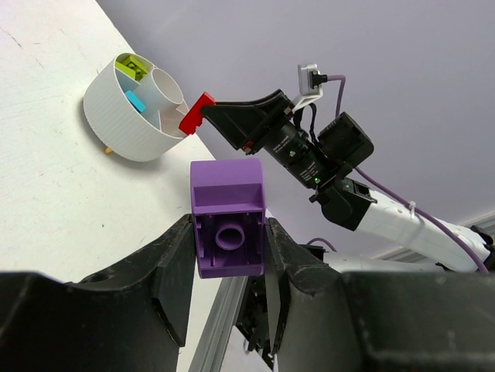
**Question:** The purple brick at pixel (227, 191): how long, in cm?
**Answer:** About 5.6 cm

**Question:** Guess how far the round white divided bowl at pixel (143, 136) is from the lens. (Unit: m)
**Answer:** About 0.419 m

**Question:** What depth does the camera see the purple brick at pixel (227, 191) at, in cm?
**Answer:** About 13.2 cm

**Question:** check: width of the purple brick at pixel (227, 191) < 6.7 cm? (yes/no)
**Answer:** Yes

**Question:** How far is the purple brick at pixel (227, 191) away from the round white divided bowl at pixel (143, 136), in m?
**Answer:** About 0.324 m

